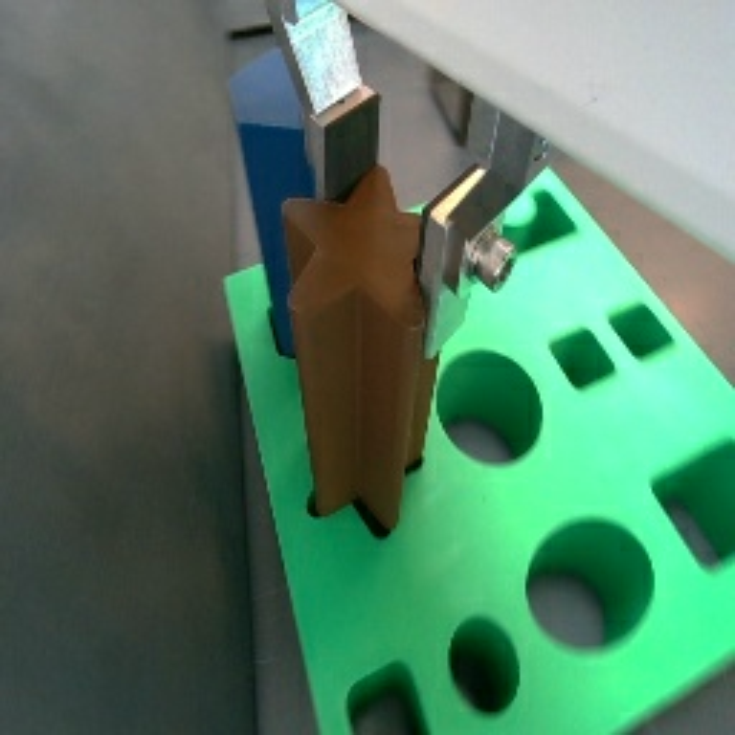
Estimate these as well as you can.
**Question:** How far back from the lens is the spot at pixel (403, 190)? Give it in centimeters. Return JSON.
**Answer:** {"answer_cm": 38.7}

**Question:** distance camera the spot at pixel (469, 664)
Give it in centimeters. Return JSON.
**Answer:** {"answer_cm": 21.2}

**Question:** 60 cm: is the spot at pixel (561, 216) farther than that from the camera? Return JSON.
**Answer:** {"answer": false}

